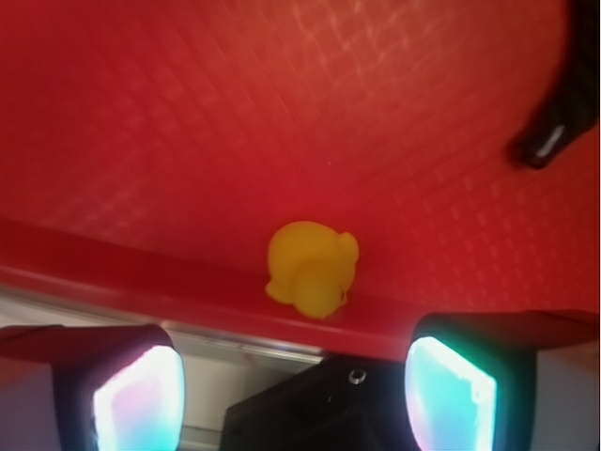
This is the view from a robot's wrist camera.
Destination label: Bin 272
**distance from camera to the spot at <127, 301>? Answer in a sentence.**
The photo places the spot at <127, 301> at a depth of 10.5 cm.

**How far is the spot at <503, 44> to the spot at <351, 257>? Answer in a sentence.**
The straight-line distance between the spot at <503, 44> and the spot at <351, 257> is 8.6 cm.

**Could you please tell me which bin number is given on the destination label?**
The destination label gives bin 272.

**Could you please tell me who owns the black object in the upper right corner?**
I'm sorry, but the photo can't show who owns it.

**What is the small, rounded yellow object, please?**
A toy duck.

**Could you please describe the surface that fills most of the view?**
It is a red surface with a fine textured pattern.

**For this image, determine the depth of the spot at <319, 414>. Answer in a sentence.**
In camera coordinates, the spot at <319, 414> has a depth of 12.4 cm.

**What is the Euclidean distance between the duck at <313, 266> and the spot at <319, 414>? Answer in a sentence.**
The distance of the duck at <313, 266> from the spot at <319, 414> is about 6.9 cm.

